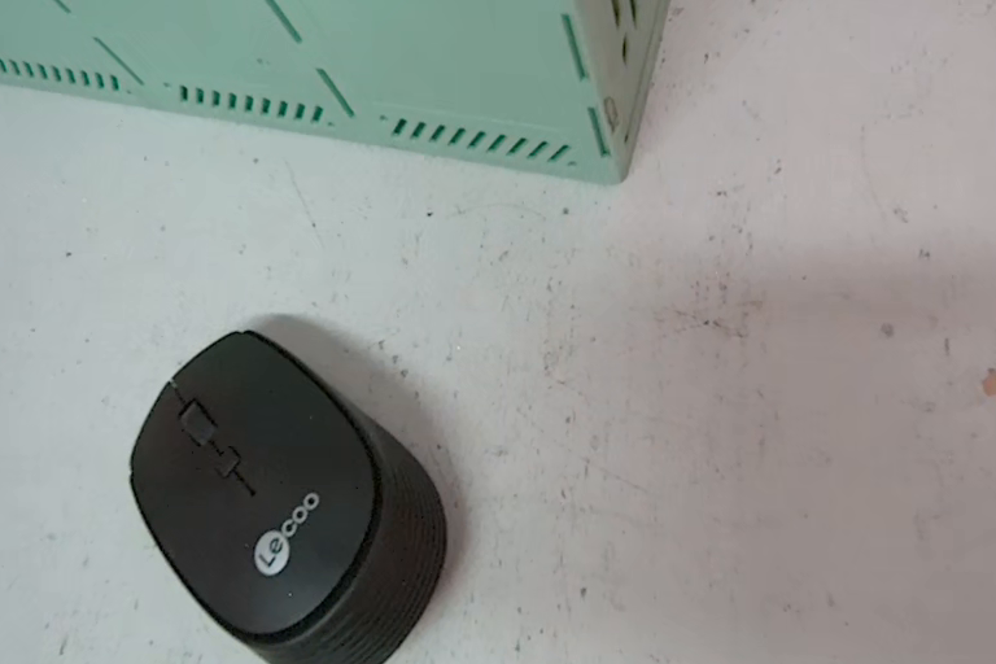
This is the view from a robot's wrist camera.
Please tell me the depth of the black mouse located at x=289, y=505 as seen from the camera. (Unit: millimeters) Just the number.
213
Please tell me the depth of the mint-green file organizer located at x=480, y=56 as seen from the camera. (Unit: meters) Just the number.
0.215
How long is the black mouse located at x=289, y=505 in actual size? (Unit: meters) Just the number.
0.090
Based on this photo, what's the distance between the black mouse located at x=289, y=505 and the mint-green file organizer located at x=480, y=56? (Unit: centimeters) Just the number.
11.3
